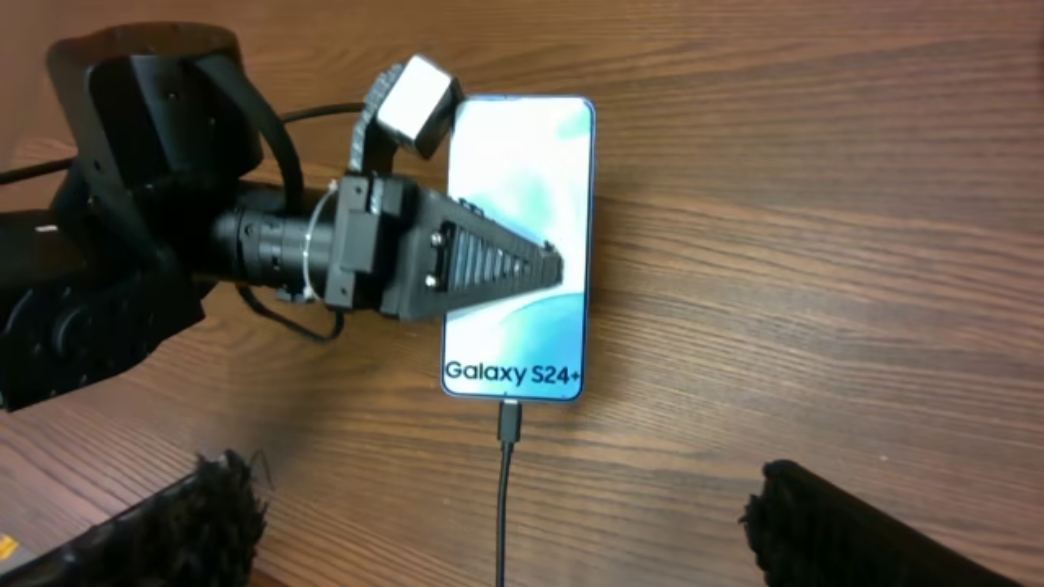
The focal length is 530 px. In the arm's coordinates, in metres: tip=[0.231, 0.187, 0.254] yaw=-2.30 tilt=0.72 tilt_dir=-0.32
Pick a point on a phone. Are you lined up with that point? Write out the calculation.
Phone: pixel (524, 136)
Spot straight below the gripper: (656, 430)
Offset right in the image ≈ -0.051 m
Offset up in the image ≈ 0.159 m
Image right, in the arm's axes = (cos(yaw), sin(yaw)) = (cos(-2.30), sin(-2.30)) = (-0.666, -0.746)
Image up, in the arm's axes = (-sin(yaw), cos(yaw)) = (0.746, -0.666)
Move = offset right × image right + offset up × image up = -0.051 × (-0.666, -0.746) + 0.159 × (0.746, -0.666) = (0.153, -0.068) m
Goal = tip + move = (0.231, 0.187) + (0.153, -0.068) = (0.384, 0.119) m
Distance to move = √(0.153² + (-0.068)²) = 0.167 m
Lined up (within 0.02 m)? 0.167 ≥ 0.02, so no
